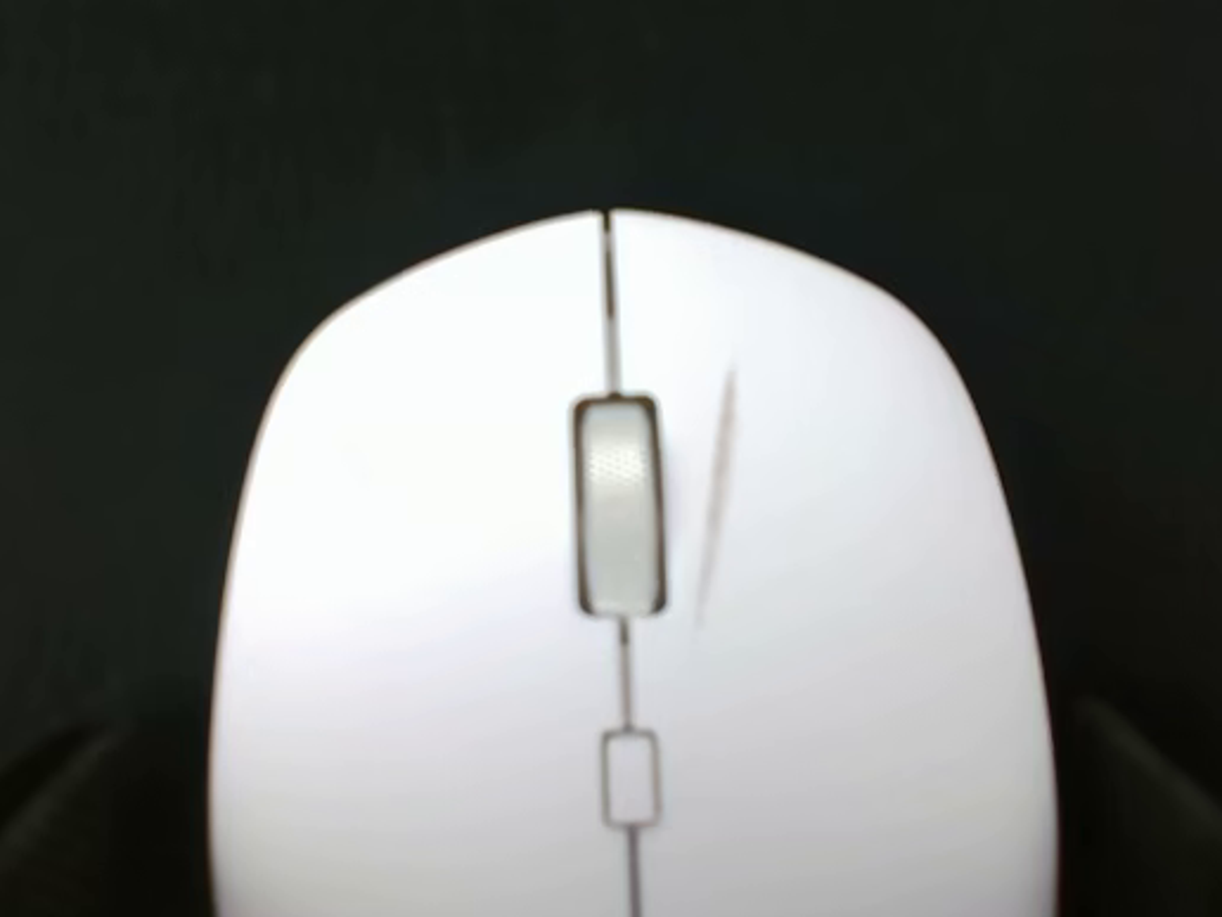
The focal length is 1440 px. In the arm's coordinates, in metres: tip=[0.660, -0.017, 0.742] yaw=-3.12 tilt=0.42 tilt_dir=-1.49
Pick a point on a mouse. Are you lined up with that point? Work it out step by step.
Mouse: at (628, 650)
Spot straight below the gripper: (589, 771)
Error right in the image: about 0.002 m
Error up in the image: about 0.014 m
Image right, in the arm's axes = (cos(yaw), sin(yaw)) = (cos(-3.12), sin(-3.12)) = (-1.000, -0.022)
Image up, in the arm's axes = (-sin(yaw), cos(yaw)) = (0.022, -1.000)
Move = error right * image right + error up * image up = 0.002 * (-1.000, -0.022) + 0.014 * (0.022, -1.000) = (-0.002, -0.014) m
Goal = tip + move = (0.660, -0.017) + (-0.002, -0.014) = (0.658, -0.031) m
Length of the move = sqrt((-0.002)^2 + (-0.014)^2) = 0.014 m
Lined up (within 0.02 m)? 0.014 < 0.02, so yes
